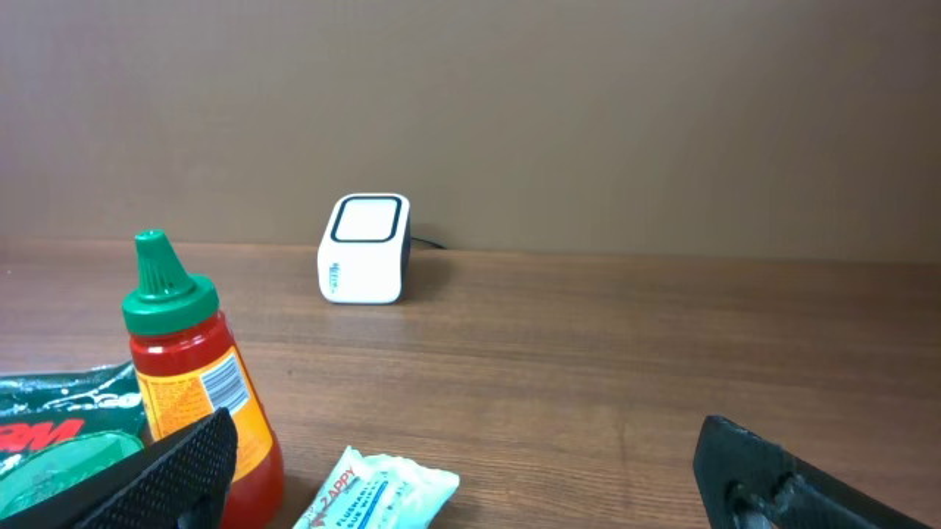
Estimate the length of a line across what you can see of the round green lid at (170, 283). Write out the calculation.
True size ≈ 4.1 cm
Edges: (170, 246), (170, 332)
Size in pixels = 332 − 246 = 86 px
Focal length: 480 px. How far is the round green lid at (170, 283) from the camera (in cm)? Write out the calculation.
Depth = focal length × true size / size in pixels = 480 × 4.1 / 86 = 22.9 cm
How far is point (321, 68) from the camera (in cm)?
56.6
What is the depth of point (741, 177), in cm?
56.2
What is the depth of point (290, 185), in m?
0.64
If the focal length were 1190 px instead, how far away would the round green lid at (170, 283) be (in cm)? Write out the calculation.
Depth = focal length × true size / size in pixels = 1190 × 4.1 / 86 = 56.7 cm
